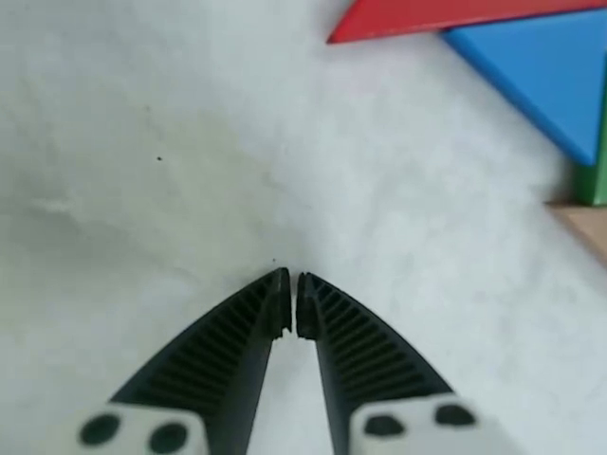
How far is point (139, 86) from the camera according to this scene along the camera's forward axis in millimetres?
96

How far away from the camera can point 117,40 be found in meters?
0.09

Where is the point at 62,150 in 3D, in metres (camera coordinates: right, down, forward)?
(-0.060, -0.019, 0.103)

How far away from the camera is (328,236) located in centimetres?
11.2

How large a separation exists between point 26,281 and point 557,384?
159 millimetres

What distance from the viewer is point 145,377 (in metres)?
0.09

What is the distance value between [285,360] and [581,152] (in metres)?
0.10

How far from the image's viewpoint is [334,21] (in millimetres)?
90

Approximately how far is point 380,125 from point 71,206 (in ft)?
0.26

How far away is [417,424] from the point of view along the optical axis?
71 mm

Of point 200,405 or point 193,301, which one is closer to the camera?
point 200,405

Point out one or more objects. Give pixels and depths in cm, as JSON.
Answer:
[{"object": "bare tabletop", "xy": [143, 143], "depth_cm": 10.1}]

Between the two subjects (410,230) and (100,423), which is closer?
(100,423)

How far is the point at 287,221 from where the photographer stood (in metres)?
0.11

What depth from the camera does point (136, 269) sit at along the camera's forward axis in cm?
11.8

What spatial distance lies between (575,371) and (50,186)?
15.5 centimetres

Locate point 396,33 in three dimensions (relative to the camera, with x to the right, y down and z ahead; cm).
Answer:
(1.7, -3.8, 8.5)
